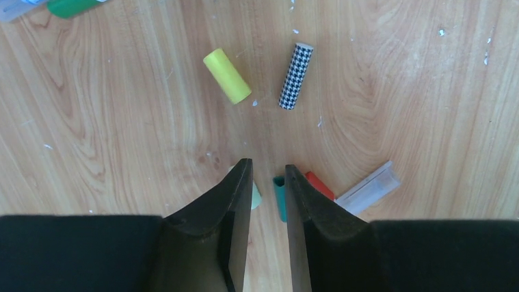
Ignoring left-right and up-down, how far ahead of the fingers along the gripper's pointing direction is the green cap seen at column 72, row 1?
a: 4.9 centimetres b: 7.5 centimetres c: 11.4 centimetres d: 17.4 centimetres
b
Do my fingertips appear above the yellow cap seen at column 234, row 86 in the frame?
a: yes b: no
b
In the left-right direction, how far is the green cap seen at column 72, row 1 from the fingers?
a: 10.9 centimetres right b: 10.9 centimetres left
b
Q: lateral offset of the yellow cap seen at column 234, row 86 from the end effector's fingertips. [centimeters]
1.9 centimetres left
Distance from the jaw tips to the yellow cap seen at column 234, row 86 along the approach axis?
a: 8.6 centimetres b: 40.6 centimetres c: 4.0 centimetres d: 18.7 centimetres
c
